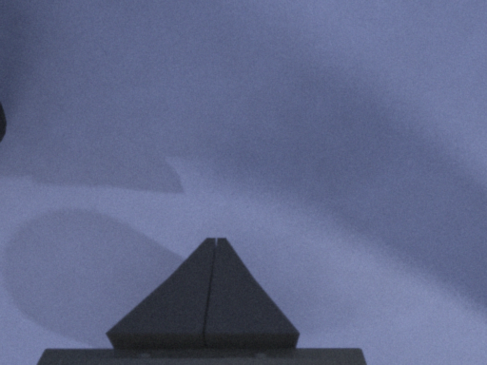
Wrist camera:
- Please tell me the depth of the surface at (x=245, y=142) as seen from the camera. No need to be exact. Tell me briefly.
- The surface at (x=245, y=142) sits about 14 cm away.
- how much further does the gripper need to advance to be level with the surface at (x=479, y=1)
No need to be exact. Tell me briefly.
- That'd be 7 cm.
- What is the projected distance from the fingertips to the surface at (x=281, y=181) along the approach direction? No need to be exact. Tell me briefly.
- About 4 cm along the axis.
